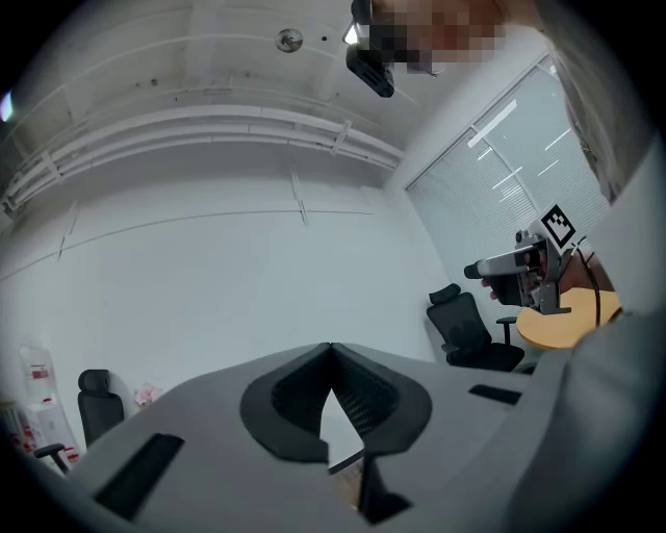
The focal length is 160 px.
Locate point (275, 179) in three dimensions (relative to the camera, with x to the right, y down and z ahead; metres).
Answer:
(-0.559, -0.854, 1.375)

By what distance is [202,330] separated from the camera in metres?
0.736

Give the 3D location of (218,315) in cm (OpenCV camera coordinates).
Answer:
(-69.4, 30.1, 80.8)

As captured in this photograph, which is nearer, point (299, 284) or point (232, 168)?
point (299, 284)

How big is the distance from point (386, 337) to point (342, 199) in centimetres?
147.4

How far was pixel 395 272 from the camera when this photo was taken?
157.6 cm

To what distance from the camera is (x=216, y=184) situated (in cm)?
108.9

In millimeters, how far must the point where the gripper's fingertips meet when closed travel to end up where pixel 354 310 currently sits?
1153

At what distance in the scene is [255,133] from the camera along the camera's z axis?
0.986 metres

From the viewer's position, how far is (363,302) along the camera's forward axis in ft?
4.190

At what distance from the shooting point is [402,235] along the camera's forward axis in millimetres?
1881

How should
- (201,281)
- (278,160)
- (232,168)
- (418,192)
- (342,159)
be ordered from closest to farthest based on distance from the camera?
(201,281) → (232,168) → (278,160) → (418,192) → (342,159)

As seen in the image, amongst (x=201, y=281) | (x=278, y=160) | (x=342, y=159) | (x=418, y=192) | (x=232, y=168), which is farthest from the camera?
(x=342, y=159)

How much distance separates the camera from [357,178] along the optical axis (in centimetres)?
198.0

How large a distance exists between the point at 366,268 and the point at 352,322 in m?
0.516

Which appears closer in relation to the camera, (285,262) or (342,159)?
(285,262)

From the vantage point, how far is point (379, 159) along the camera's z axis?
1672mm

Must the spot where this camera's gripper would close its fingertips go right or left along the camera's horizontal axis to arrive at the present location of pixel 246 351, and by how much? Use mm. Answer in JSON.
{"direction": "left", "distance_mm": 526}

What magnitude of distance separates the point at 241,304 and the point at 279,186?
3.644 feet

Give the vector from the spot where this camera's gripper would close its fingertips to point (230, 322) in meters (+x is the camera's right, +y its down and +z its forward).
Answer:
(-0.627, 0.287, 0.719)

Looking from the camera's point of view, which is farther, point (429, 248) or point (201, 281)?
point (429, 248)

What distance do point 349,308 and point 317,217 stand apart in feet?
2.809

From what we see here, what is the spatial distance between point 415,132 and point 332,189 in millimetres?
1315

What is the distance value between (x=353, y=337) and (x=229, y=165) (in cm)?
192.6

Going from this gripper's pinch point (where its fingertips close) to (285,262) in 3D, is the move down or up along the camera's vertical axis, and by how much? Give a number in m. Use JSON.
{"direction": "up", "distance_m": 0.080}

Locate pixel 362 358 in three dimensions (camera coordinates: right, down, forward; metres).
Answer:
(0.018, 0.054, 0.083)

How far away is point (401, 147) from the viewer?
66.21 inches
